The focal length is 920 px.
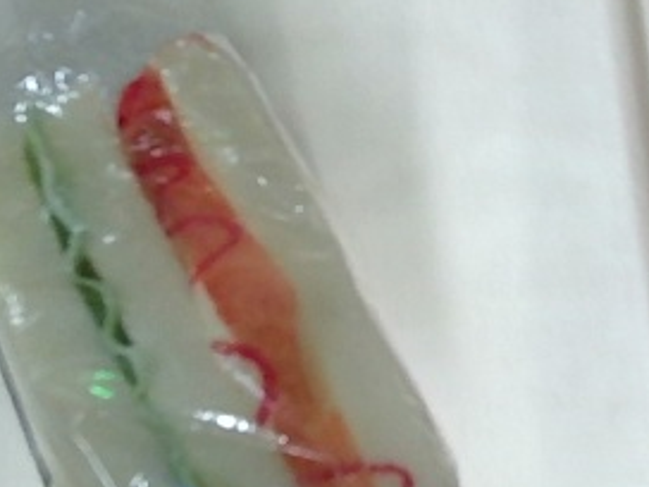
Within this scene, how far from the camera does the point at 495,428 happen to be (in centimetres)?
26.2

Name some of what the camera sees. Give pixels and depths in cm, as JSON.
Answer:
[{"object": "sandwich", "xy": [204, 349], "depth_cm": 13.1}]

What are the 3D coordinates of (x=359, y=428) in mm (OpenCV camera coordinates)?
(5, 25, 126)

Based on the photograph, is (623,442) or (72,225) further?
(623,442)

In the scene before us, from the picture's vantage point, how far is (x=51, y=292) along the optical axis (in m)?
0.141

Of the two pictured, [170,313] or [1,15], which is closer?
[170,313]

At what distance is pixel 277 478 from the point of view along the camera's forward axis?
12.2cm

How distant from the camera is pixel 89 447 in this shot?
0.129m

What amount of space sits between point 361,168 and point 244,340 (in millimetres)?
123

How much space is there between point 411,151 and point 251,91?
0.068 meters

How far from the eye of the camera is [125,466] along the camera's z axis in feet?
0.416

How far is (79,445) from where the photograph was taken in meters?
0.129

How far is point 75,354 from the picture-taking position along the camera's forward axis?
0.445ft

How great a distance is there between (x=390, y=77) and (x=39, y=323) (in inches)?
5.15

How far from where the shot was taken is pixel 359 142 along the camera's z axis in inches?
9.72

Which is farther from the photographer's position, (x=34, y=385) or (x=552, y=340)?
(x=552, y=340)

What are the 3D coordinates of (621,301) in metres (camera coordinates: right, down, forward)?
(0.084, 0.017, 0.252)

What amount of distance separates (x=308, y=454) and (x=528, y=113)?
0.481 feet
